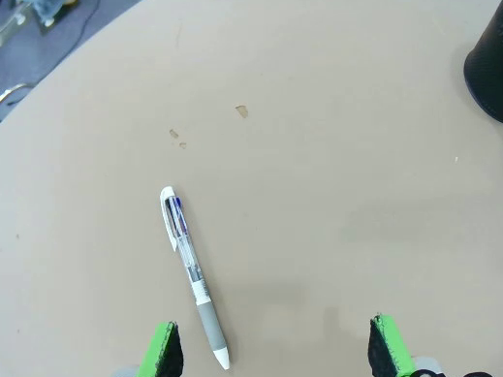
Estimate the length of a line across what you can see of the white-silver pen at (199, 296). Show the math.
Physical size ≈ 13.9 cm
Opposite edges: (165, 188), (222, 367)
Size in pixels = √((222 - 165)² + (367 - 188)²) = 188 px
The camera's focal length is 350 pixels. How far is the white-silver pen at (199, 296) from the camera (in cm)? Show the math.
Depth = focal length · physical size / size in pixels = 350 · 13.9 / 188 = 25.9 cm
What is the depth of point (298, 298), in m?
0.241
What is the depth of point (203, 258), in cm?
25.4
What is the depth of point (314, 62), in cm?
25.9
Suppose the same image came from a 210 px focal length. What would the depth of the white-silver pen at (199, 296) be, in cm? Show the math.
Depth = focal length · physical size / size in pixels = 210 · 13.9 / 188 = 15.5 cm
